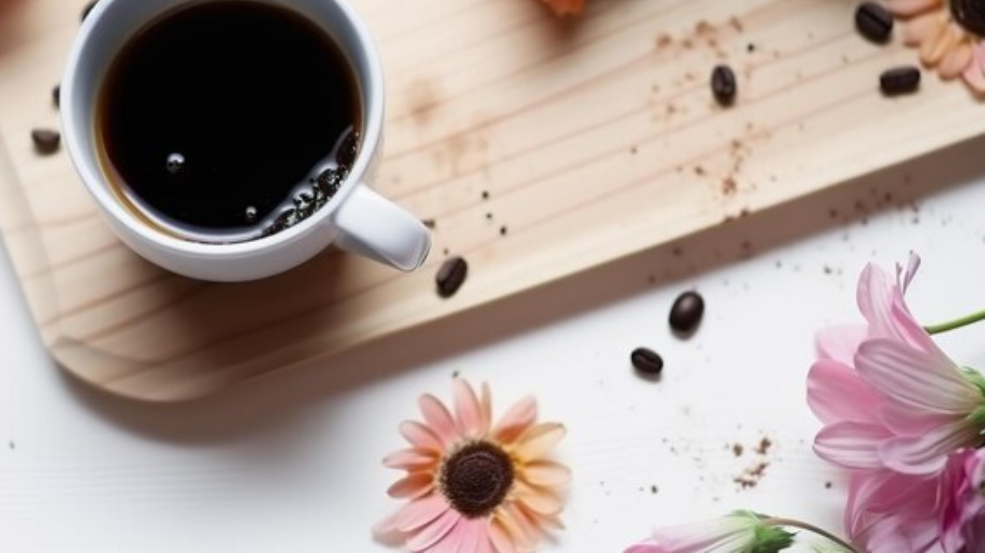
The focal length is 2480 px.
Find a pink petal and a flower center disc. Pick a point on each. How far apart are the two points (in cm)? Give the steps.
Pink petal: pixel (916, 376), depth ~ 67.4 cm
Flower center disc: pixel (477, 479), depth ~ 71.5 cm
Offset across the image ~ 12.3 cm
Depth offset = 71.5 - 67.4 = 4.1 cm
Total distance = sqrt(offset across the image**2 + depth offset**2) = sqrt(12.3**2 + 4.1**2) = 13.0 cm
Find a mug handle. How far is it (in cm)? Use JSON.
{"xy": [380, 230], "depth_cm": 64.9}
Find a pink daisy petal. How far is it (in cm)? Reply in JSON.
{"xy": [851, 444], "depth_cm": 69.4}
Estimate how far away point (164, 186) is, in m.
0.690
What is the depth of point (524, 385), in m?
0.728
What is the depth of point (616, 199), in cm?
72.4
